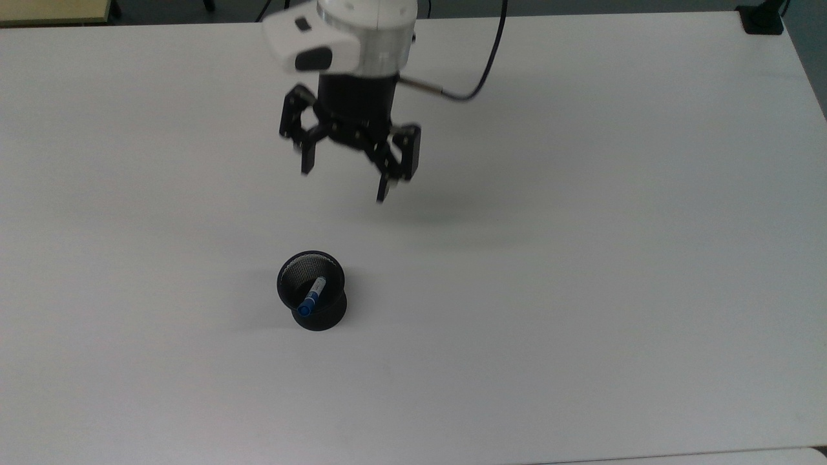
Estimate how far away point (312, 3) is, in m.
0.50
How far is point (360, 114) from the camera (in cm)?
54.3
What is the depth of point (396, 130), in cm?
57.8
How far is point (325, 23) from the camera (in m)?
0.48
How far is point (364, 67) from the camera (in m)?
0.50
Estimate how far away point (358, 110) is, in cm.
54.0
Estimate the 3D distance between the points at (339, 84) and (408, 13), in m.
0.09
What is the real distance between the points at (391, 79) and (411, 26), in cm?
5.4
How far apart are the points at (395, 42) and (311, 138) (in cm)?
15.9
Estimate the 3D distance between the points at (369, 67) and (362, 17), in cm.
4.6
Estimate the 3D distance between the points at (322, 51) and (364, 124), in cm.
11.0
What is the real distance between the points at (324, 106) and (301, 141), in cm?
7.9
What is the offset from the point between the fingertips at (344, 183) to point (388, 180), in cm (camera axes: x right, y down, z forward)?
5.3, 0.0, -4.1
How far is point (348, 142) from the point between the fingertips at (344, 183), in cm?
6.9
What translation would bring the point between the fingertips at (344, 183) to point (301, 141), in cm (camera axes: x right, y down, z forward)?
-4.1, -4.2, -3.9
